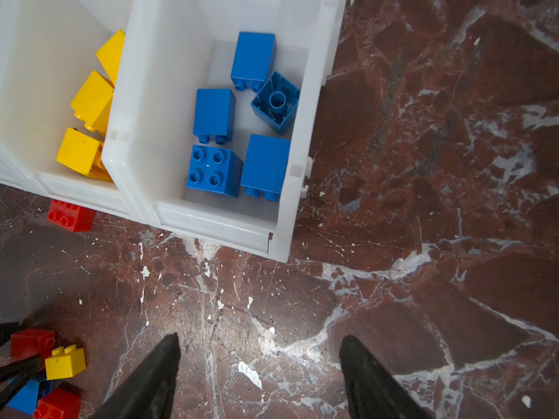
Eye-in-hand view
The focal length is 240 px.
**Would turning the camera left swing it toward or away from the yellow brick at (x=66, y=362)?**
toward

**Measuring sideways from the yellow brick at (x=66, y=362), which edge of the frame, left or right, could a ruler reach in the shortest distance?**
left

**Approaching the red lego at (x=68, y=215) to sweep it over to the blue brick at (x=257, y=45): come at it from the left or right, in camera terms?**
left

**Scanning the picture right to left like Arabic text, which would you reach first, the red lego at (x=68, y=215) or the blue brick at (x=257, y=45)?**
the blue brick

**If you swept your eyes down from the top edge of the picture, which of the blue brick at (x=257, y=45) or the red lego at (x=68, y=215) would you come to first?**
the blue brick

